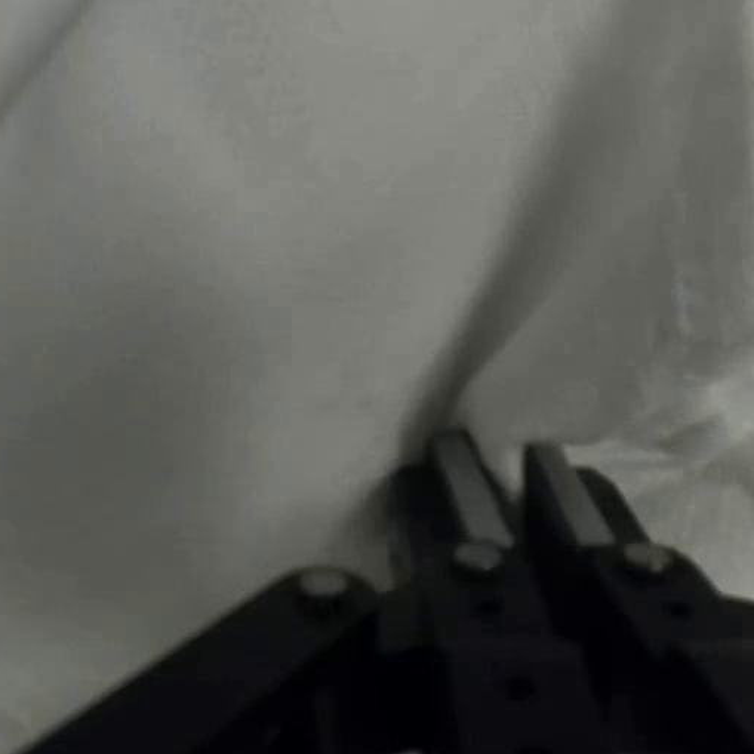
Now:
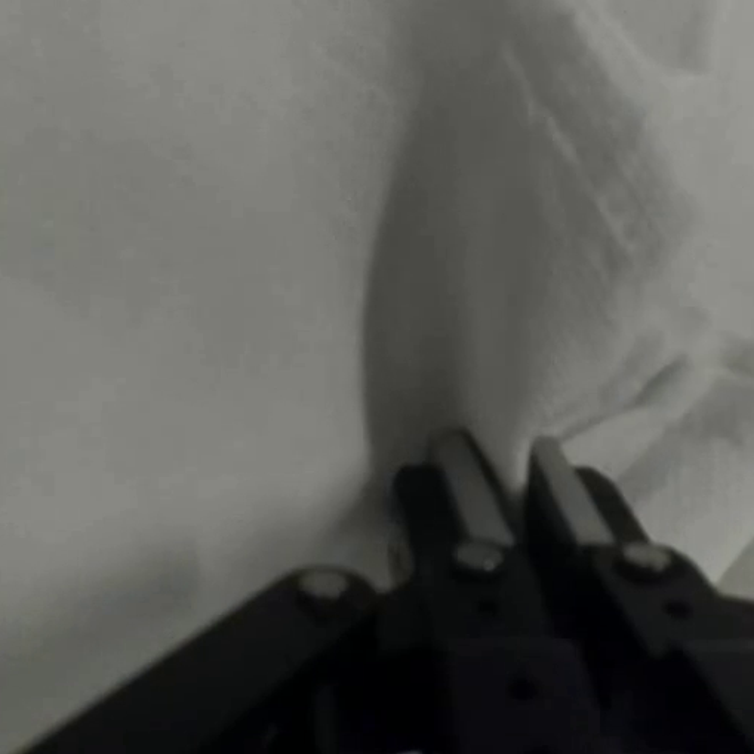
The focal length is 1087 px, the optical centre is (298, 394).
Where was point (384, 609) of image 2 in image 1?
on the gripper
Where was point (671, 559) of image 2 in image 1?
on the gripper
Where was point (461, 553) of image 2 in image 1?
on the gripper
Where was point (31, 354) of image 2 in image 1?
out of view
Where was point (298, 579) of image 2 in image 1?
on the gripper
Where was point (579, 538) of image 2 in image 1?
on the gripper
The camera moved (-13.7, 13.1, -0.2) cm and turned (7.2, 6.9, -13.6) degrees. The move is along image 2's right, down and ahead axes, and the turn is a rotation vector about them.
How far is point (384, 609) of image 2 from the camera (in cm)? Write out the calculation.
Same point in image 1: it moves with the camera, so can't triangulate
Estimated depth ~ 12.2 cm
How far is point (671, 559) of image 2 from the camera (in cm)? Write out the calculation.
Same point in image 1: it moves with the camera, so can't triangulate
Estimated depth ~ 13.0 cm
